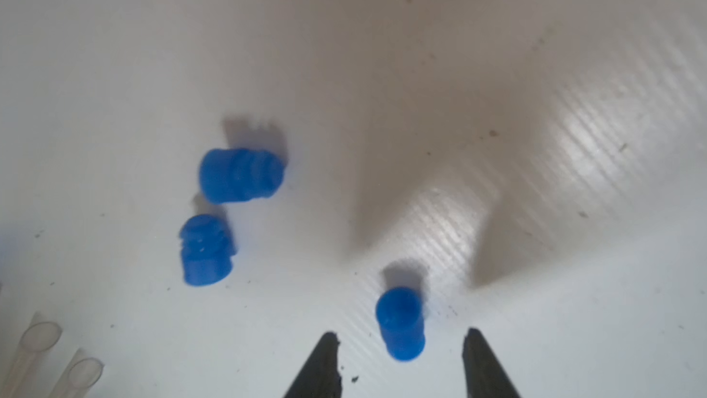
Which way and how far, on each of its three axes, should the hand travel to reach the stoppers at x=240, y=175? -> Left: 0.046 m; up: 0.042 m; forward: 0.021 m.
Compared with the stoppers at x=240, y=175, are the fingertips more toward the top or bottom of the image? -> Bottom.
